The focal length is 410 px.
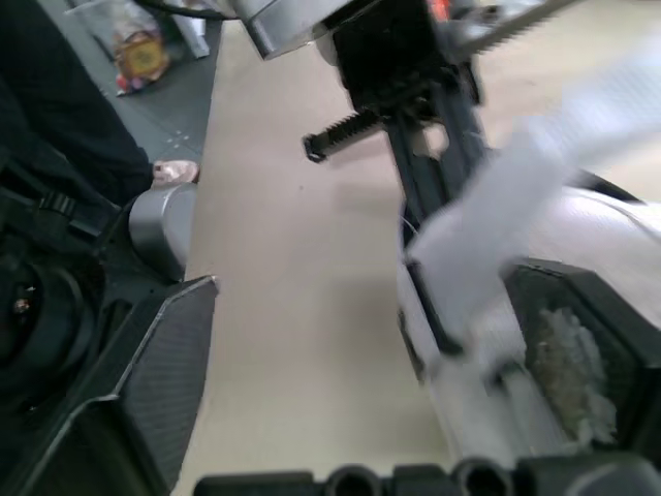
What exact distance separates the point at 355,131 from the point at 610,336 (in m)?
0.13

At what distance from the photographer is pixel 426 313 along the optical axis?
111 mm

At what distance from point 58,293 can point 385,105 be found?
0.23 m

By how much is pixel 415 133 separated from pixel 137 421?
120mm

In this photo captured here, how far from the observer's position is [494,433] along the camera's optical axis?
0.330ft

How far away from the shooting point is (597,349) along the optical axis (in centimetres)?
6.6

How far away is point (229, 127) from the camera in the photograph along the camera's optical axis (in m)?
0.24

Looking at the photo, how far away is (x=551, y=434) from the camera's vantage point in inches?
3.44

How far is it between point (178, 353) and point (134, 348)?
1.2 centimetres

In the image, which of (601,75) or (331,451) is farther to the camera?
(331,451)

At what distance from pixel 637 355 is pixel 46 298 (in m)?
0.28

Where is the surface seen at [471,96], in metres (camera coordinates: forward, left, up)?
(0.135, -0.048, 0.054)

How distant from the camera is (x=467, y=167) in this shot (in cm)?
13.0

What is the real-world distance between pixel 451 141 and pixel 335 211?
90mm

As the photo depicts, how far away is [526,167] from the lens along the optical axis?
0.09 meters

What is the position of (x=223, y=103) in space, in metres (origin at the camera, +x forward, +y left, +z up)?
(0.255, 0.069, 0.096)

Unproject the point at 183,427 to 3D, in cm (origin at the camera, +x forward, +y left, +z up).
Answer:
(7.5, 2.8, -3.3)

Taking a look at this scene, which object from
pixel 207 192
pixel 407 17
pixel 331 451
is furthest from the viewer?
pixel 207 192

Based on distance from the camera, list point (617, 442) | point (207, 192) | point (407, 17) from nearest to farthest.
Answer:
point (617, 442) → point (407, 17) → point (207, 192)

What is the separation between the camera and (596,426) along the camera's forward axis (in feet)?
0.22

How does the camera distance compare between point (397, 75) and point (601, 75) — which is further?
point (397, 75)

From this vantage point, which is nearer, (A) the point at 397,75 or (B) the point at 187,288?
(B) the point at 187,288

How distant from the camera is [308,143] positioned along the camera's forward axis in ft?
0.59
